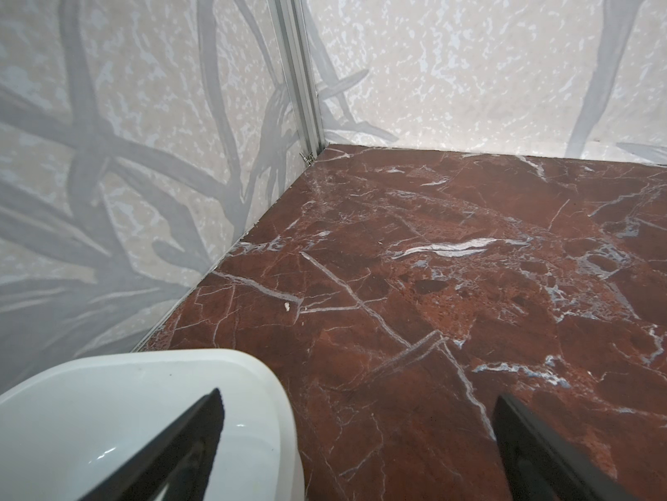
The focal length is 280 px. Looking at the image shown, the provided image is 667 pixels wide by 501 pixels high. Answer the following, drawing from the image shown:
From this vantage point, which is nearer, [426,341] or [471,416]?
[471,416]

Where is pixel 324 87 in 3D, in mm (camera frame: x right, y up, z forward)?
(-13, 243, 449)

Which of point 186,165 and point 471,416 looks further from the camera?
point 186,165

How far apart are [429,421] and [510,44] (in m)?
0.39

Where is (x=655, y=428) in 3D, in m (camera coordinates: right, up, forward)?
(0.175, -0.090, 0.138)

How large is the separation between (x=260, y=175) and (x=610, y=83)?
0.45 metres

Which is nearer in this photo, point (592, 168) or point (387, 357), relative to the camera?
point (387, 357)

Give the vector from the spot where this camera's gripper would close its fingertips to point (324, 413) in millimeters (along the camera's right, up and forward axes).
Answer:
(-13, -46, 83)

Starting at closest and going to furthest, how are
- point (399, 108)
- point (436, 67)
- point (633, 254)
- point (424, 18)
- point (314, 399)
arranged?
1. point (314, 399)
2. point (633, 254)
3. point (424, 18)
4. point (436, 67)
5. point (399, 108)

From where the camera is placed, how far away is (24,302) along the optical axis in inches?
9.07

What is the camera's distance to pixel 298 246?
29.5 centimetres

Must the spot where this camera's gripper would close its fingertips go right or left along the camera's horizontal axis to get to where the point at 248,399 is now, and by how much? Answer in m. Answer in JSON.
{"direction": "left", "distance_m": 0.054}

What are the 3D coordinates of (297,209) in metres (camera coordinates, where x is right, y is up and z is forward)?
(-0.043, 0.046, 0.344)

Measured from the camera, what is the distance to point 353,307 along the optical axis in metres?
0.23

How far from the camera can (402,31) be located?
360mm

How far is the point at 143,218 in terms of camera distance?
0.962 feet

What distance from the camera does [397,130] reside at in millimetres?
439

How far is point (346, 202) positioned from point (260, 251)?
0.374ft

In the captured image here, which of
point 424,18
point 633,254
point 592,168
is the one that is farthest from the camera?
point 424,18

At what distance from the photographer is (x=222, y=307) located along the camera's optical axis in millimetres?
256

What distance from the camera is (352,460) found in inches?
6.22

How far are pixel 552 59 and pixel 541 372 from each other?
341 mm

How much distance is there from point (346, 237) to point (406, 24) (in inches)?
10.98

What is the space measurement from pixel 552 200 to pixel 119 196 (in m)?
0.42

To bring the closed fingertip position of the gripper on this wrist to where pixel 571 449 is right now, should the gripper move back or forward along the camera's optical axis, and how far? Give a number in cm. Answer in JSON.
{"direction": "back", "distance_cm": 3.1}

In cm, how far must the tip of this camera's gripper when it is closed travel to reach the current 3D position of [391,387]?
9.6

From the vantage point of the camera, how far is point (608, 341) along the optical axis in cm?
17.3
